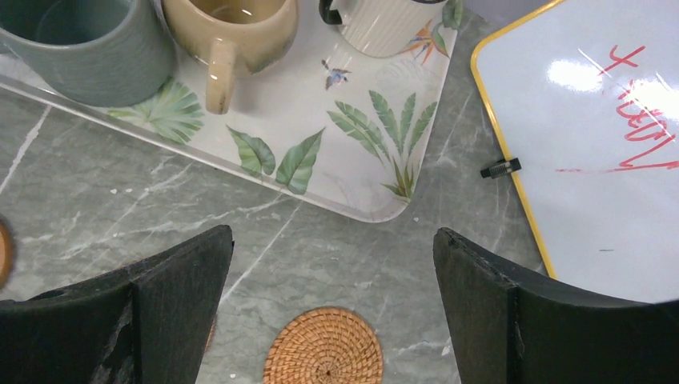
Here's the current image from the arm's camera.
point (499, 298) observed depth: 3.4 in
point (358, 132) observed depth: 13.6 in
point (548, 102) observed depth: 13.6 in
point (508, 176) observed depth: 15.8 in
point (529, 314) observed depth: 2.8 in
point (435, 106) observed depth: 14.2 in
